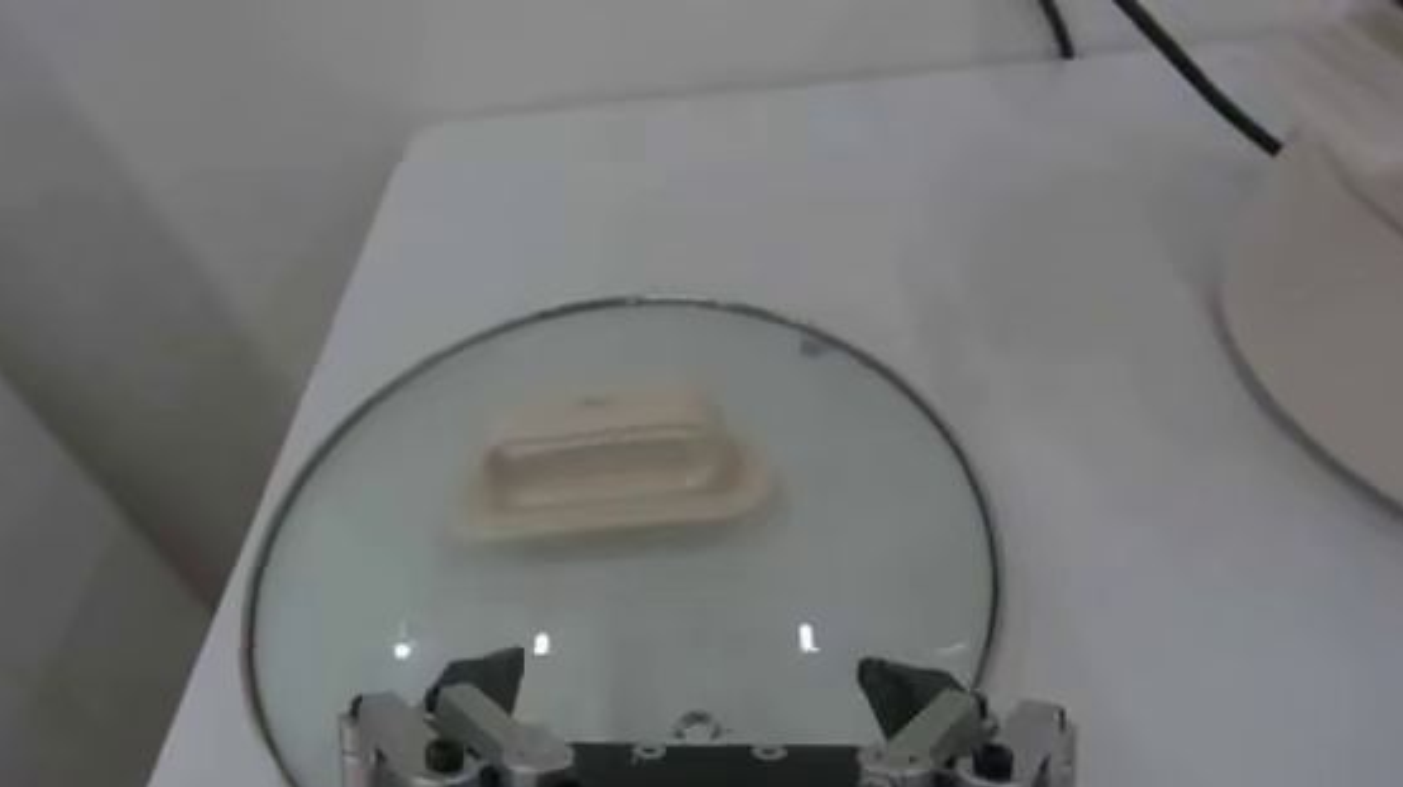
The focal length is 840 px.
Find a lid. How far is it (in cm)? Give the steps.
Position in the image: (700, 626)
Edges: (248, 596), (976, 483)
Apparent size = sqrt((976 - 248)^2 + (596 - 483)^2) = 737 px
Actual size ≈ 28.3 cm
Distance from the camera = focal length * actual size / apparent size = 840 * 28.3 / 737 = 32.3 cm
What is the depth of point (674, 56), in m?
0.55
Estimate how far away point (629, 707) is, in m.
0.28
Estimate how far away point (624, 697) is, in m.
0.28
